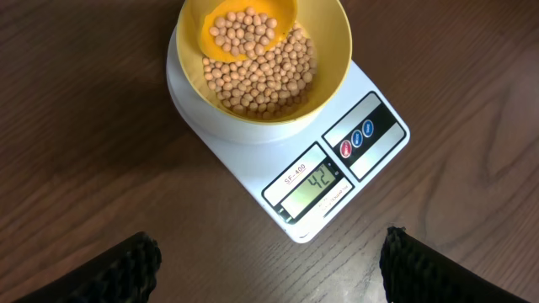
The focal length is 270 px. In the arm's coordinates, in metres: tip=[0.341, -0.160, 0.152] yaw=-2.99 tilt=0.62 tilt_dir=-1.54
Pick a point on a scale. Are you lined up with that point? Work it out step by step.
Scale: at (370, 134)
Spot straight below the gripper: (254, 215)
Error right in the picture ≈ 0.105 m
Error up in the picture ≈ 0.076 m
Picture right, in the arm's axes = (cos(yaw), sin(yaw)) = (cos(-2.99), sin(-2.99)) = (-0.989, -0.151)
Picture up, in the arm's axes = (-sin(yaw), cos(yaw)) = (0.151, -0.989)
Move = error right × picture right + error up × picture up = 0.105 × (-0.989, -0.151) + 0.076 × (0.151, -0.989) = (-0.092, -0.091) m
Goal = tip + move = (0.341, -0.160) + (-0.092, -0.091) = (0.249, -0.251) m
Length of the move = √((-0.092)² + (-0.091)²) = 0.129 m
Lined up (within 0.02 m)? 0.129 ≥ 0.02, so no
